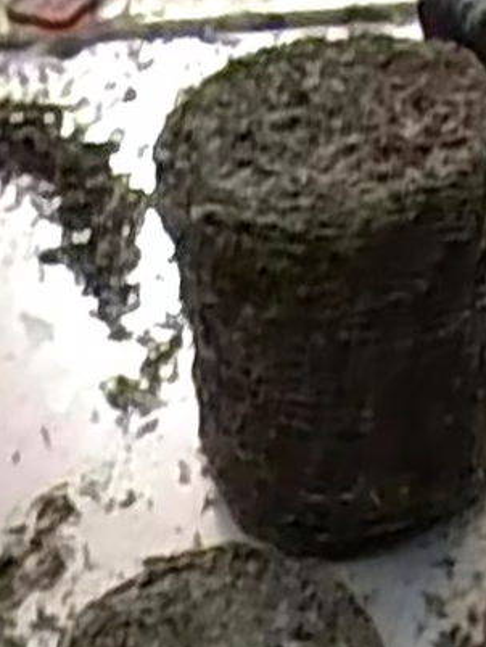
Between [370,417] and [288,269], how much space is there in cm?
12.5

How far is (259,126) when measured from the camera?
2.405 feet

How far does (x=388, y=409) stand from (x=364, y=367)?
0.125 feet

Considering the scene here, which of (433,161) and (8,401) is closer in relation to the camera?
(433,161)

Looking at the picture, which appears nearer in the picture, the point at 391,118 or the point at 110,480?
the point at 391,118

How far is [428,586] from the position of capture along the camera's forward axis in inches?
31.23

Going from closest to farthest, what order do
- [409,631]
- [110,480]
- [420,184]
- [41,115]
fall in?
[420,184] < [409,631] < [110,480] < [41,115]

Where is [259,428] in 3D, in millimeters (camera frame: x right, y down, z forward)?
(10, 64, 762)

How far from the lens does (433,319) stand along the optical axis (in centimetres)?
70.6

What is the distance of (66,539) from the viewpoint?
84.9 cm

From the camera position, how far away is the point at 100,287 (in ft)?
3.381

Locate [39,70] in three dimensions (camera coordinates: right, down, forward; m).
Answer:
(-0.198, -0.246, 1.286)

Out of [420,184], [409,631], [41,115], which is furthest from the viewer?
[41,115]

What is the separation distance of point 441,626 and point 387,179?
0.286 m

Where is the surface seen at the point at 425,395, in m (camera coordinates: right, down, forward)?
(0.107, 0.042, 0.736)

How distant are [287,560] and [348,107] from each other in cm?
28.7

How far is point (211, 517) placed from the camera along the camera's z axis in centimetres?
84.9

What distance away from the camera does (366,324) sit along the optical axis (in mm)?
692

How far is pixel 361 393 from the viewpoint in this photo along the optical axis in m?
0.726

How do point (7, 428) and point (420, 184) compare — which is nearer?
point (420, 184)

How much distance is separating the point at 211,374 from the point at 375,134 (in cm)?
17.7

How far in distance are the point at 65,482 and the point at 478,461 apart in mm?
291

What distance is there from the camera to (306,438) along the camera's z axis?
753 millimetres
